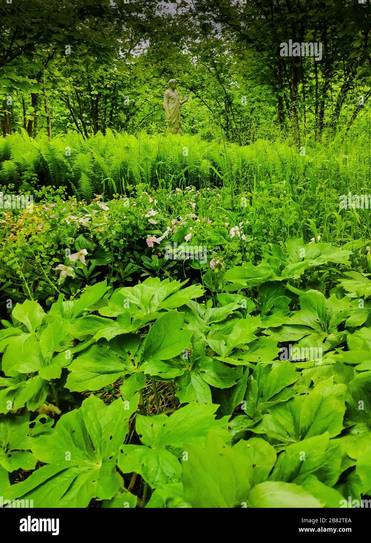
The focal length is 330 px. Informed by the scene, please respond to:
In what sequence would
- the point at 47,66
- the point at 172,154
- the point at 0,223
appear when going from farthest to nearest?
the point at 47,66 > the point at 172,154 > the point at 0,223

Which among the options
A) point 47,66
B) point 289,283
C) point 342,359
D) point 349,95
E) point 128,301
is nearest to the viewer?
point 342,359

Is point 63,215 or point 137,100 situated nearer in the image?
point 63,215

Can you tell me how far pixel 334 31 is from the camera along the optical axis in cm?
825

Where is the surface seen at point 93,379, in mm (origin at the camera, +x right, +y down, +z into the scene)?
(-226, 264, 805)

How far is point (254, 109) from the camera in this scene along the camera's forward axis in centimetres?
1229

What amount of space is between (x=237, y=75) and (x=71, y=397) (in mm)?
14229

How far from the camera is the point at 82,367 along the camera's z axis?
82cm

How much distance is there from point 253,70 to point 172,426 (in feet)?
40.3

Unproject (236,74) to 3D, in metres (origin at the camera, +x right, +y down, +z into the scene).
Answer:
(1.98, -7.60, 12.68)

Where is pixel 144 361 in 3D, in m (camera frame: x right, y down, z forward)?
(-0.10, 0.23, 0.85)

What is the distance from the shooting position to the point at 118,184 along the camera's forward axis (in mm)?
4309

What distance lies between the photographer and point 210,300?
126 centimetres

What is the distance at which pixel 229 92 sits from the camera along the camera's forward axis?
14164 millimetres

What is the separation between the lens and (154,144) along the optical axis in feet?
16.3

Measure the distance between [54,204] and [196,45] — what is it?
47.6 feet

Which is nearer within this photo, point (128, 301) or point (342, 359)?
point (342, 359)

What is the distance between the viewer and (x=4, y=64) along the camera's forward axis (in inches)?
200

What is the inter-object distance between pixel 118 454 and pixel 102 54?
7.27 meters

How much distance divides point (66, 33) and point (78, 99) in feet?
32.1

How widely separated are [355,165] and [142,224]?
86.0 inches

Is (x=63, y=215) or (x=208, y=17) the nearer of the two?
(x=63, y=215)

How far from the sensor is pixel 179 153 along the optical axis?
466cm
